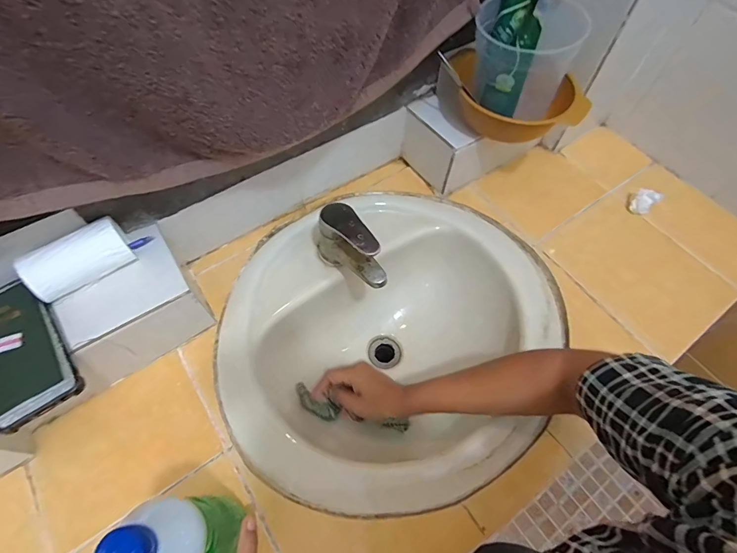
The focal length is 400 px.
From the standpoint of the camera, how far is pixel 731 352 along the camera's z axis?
814mm

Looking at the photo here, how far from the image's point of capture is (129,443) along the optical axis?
48.6 cm

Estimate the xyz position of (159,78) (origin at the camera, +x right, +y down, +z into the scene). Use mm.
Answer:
(-173, -163, 326)

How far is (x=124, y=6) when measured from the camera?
28.0 centimetres

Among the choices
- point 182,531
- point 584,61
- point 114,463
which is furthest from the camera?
point 584,61

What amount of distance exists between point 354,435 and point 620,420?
1.119 ft

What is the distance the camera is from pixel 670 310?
1.982 ft

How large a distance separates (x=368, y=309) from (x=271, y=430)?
0.926 feet

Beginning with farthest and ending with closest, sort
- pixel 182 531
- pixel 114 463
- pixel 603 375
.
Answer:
pixel 114 463
pixel 603 375
pixel 182 531

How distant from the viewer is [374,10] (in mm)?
405

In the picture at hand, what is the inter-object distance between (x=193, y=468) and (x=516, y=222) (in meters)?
0.595

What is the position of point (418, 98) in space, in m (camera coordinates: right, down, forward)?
(0.083, -0.293, 0.651)

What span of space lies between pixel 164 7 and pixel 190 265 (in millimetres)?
376

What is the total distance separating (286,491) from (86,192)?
0.392m

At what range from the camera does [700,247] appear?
0.649 m

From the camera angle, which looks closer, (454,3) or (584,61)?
(454,3)

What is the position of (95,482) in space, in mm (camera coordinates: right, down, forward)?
(-324, 243, 469)

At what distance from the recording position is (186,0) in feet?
1.029

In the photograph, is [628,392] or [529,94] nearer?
[628,392]

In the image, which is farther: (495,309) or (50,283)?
(495,309)

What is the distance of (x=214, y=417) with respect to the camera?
1.665 ft

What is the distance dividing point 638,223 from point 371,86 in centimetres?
50.0

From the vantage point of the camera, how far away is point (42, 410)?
39.5 centimetres
